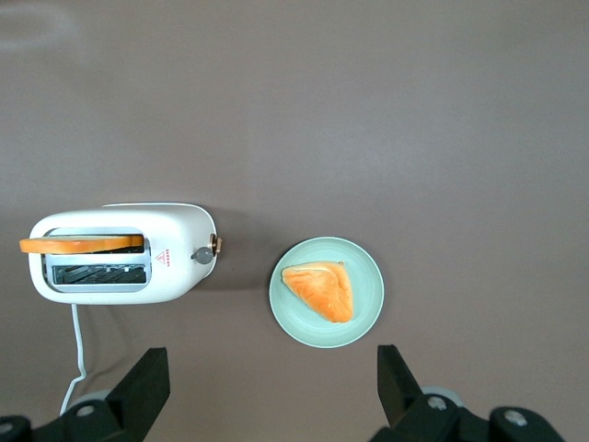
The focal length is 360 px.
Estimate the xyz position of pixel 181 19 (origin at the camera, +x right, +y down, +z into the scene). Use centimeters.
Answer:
(-20.0, -34.7, 60.3)

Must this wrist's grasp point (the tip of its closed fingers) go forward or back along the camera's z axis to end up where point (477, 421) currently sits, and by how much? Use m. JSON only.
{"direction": "back", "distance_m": 0.059}

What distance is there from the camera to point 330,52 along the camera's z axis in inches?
23.85

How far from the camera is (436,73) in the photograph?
0.608 m

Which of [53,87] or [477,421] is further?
[53,87]

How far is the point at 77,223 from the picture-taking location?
0.473 metres

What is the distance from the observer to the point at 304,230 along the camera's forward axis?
63.3cm

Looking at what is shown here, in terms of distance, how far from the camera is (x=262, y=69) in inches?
23.97

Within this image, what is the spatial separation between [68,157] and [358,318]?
23.25 inches

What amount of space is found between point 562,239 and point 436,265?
232mm

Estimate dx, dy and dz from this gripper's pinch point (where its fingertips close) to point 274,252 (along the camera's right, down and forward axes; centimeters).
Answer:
(-3.3, 0.2, 48.3)

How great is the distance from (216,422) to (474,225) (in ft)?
1.973

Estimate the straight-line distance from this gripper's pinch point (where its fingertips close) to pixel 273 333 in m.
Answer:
0.521

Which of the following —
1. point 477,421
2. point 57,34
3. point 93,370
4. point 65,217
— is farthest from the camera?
point 93,370

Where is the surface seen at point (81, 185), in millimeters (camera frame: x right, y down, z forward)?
(-387, -65, 628)

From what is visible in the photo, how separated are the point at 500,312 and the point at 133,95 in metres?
0.763

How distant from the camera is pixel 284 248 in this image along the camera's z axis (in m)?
0.637

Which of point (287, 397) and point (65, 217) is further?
point (287, 397)

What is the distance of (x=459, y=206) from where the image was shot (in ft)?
2.061

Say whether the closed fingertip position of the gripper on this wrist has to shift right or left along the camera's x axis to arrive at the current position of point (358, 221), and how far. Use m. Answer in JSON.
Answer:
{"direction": "right", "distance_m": 0.116}

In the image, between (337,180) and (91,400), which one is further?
(337,180)

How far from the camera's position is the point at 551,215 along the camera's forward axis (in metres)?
0.629

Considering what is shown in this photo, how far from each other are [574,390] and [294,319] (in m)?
0.541

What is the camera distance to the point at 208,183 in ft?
2.055

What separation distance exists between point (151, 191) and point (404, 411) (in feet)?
2.005

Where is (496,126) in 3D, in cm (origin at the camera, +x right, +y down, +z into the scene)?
(34.6, -16.7, 61.5)

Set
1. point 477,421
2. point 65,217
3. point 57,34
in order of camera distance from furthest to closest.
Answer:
1. point 57,34
2. point 65,217
3. point 477,421
